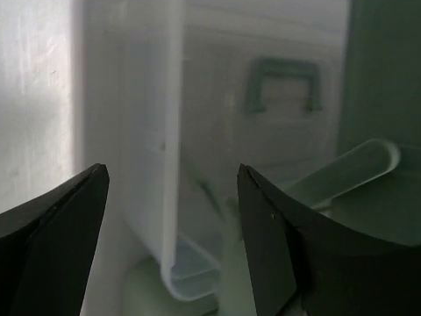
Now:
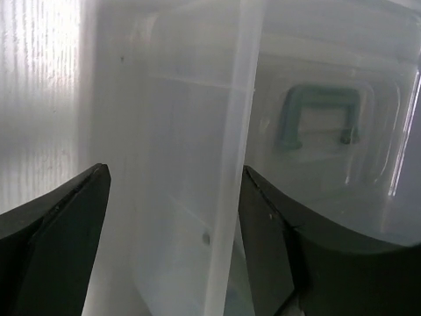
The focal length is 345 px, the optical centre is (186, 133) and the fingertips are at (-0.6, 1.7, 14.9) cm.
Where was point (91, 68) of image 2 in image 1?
[80, 45]
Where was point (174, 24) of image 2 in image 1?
[143, 5]
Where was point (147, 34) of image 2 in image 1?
[122, 14]
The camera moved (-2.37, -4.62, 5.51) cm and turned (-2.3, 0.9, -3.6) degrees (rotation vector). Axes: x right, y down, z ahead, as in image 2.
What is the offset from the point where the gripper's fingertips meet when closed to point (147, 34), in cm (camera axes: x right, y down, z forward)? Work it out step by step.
Same point in image 1: (122, 14)
Lens distortion: small
With the camera's turn undone = (122, 14) rotated by (2.3, -0.9, 3.6) degrees = (124, -6)
Disparity in y = -6 - 34 = -40 px
Pixels from centre = -6 - 133 = -139 px
Depth = (focal length × move down - pixels from centre × move ahead) / disparity = (345 × (-4.62) - (-139) × 5.51) / (-40) = (-1593.9 - (-765.89)) / (-40) = -828.01 / (-40) = 20.7 cm
Right of the camera = (x - centre x) × depth / focal length = (147 - 186) × 20.7 / 345 = -2.3 cm
Down from the camera = (y - centre y) × depth / focal length = (34 - 133) × 20.7 / 345 = -5.9 cm
Offset = (right, down, depth) - fingertips = (-2.3, -5.9, 20.7) - (-0.6, 1.7, 14.9) = (-1.7, -7.6, 5.8) cm
Between the fingers? no
